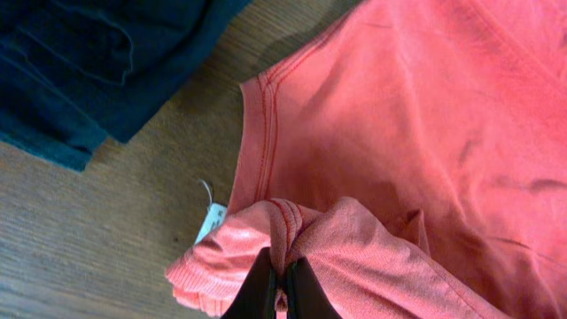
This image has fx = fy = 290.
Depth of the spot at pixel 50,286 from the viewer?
0.156 m.
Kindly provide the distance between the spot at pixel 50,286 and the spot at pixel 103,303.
0.029 m.
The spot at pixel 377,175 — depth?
0.205 m.
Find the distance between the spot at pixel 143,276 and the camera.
0.168 m.
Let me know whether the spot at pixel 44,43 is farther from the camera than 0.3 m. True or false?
False.
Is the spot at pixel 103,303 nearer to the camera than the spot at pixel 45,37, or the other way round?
The spot at pixel 45,37.
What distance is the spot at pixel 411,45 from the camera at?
0.210 m.
